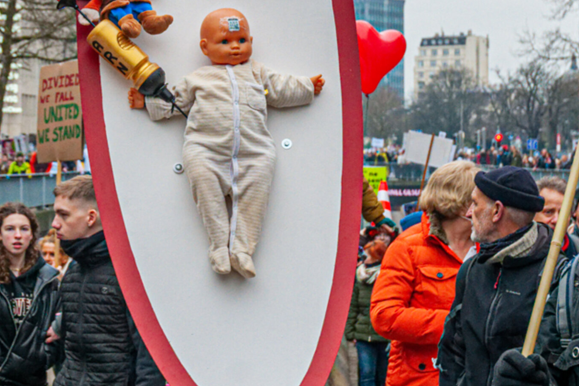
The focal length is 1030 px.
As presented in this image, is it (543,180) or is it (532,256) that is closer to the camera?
(532,256)

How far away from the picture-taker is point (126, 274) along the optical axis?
3577 mm

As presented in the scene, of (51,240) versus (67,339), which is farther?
(51,240)

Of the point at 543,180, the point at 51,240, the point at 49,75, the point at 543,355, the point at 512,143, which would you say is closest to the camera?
the point at 543,355

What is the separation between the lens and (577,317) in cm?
296

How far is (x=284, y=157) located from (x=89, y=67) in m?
0.78

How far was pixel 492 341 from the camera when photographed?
366 cm

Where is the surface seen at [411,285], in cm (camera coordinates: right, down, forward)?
(54, 40, 457)

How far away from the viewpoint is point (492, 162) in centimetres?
4665

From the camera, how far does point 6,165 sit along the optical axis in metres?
30.3

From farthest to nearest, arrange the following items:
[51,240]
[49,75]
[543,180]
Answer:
[49,75], [51,240], [543,180]

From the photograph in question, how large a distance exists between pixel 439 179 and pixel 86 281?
64.6 inches

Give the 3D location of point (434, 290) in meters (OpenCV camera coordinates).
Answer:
(0.63, 0.43, 4.56)

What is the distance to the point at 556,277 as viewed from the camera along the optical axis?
3370mm

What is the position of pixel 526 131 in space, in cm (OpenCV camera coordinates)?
(1628, -426, 7111)

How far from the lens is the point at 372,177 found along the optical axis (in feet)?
33.6

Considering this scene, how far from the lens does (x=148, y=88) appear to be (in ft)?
11.6

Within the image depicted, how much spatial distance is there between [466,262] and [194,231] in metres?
1.06

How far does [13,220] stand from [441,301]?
2.29 m

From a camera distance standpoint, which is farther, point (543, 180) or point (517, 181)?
point (543, 180)

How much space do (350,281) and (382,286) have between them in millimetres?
942

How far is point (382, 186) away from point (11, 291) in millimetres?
4645

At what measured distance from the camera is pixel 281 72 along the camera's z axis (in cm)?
371
